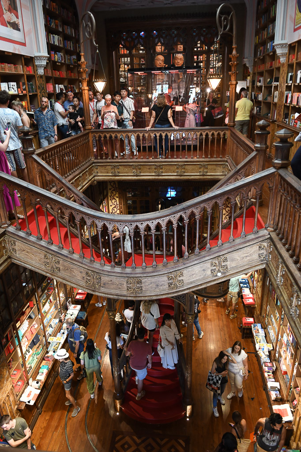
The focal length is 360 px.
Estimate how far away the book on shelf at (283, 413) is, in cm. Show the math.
Edges: (273, 412), (291, 412)
Physical span ≈ 26.6 cm
Span in the image = 291 − 273 = 18 px
Distance = focal length × physical span ÷ span in the image = 360 × 26.6 ÷ 18 = 532.0 cm
